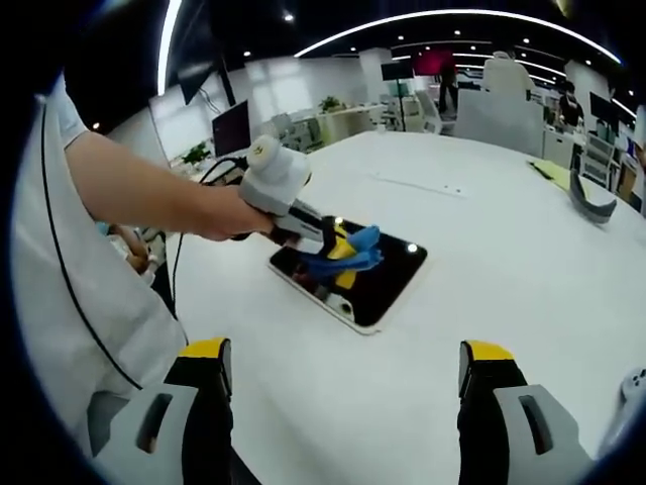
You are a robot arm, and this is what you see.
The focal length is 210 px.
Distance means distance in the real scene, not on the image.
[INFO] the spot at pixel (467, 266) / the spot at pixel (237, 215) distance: 30.6 cm.
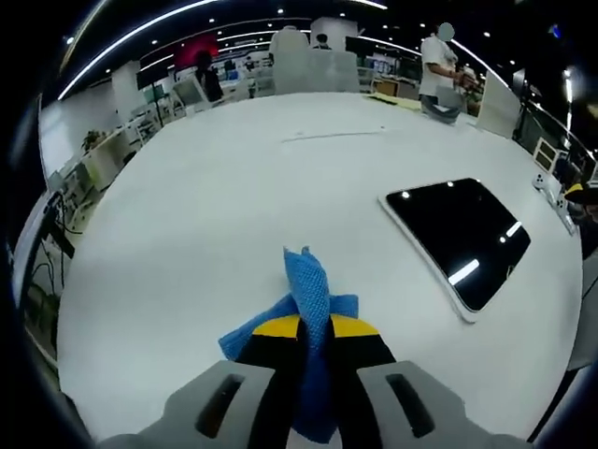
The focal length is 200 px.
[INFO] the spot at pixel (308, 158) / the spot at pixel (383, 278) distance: 20.6 cm.
